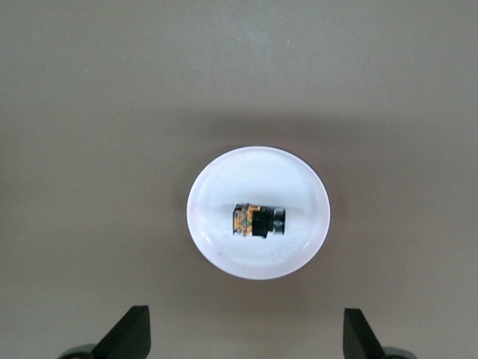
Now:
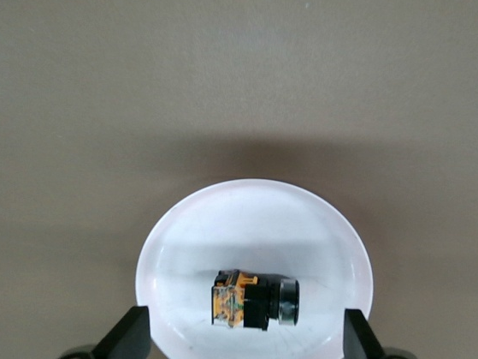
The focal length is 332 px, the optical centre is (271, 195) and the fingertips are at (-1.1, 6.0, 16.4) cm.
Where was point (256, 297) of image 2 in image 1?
[260, 218]
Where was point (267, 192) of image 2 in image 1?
[266, 154]
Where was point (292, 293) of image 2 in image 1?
[281, 216]
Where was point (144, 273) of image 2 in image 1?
[191, 207]
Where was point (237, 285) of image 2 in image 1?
[248, 211]
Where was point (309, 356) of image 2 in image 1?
[292, 258]
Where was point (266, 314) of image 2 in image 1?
[265, 227]
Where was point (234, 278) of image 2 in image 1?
[246, 207]
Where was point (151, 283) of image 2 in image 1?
[195, 212]
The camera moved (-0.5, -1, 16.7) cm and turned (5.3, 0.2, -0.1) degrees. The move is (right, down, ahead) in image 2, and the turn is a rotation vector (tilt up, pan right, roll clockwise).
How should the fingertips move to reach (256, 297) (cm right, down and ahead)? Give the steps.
Same point in image 1: (260, 218)
Lens distortion: small
Without the rotation = (260, 218) rotated by (-5.3, -0.2, 0.1) degrees = (259, 249)
Parallax in y = 249 − 297 = -48 px
Pixels from centre = 249 − 195 = 54 px
Depth = (focal length × move down − pixels from centre × move ahead) / parallax = (332 × (-1) − 54 × 16.7) / (-48) = (-332 − 901.8) / (-48) = -1233.8 / (-48) = 25.7 cm
Right of the camera = (x − centre x) × depth / focal length = (256 − 271) × 25.7 / 332 = -1.2 cm
Down from the camera = (y − centre y) × depth / focal length = (297 − 195) × 25.7 / 332 = 7.9 cm
From the fingertips = (right, down, depth) − fingertips = (-1.2, 7.9, 25.7) − (-1.1, 6.0, 16.4) = (-0.1, 1.9, 9.3) cm
If I closed now, would that point be between the fingertips? no
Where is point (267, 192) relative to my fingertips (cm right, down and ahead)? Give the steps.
Same point in image 1: (266, 154)
Lens distortion: small
Without the rotation = (266, 154) rotated by (-5.3, -0.2, 0.1) degrees = (265, 185)
Parallax in y = 185 − 192 = -7 px, too small to triangulate
Estimated depth ≈ 25.0 cm
Right of the camera = (x − centre x) × depth / focal length = (267 − 271) × 25.0 / 332 = -0.3 cm
Down from the camera = (y − centre y) × depth / focal length = (192 − 195) × 25.0 / 332 = -0.2 cm
From the fingertips = (right, down, depth) − fingertips = (-0.3, -0.2, 25.0) − (-1.1, 6.0, 16.4) = (0.8, -6.2, 8.6) cm
If I closed now, would that point be between the fingertips? no
